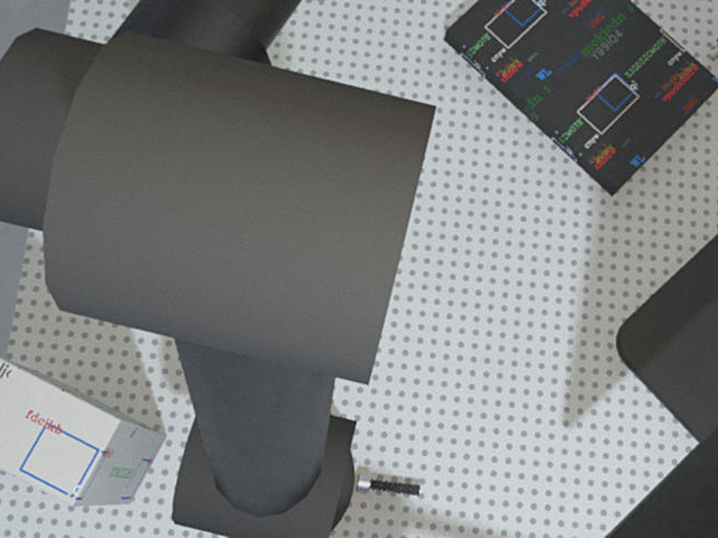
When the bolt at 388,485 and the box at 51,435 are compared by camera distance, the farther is the bolt.
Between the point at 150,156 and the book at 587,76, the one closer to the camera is the point at 150,156.
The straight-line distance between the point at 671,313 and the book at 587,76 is 215 millimetres.
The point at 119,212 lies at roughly 263 millimetres from the camera.
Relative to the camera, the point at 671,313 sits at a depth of 807 millimetres.
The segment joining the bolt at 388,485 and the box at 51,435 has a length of 272 millimetres.
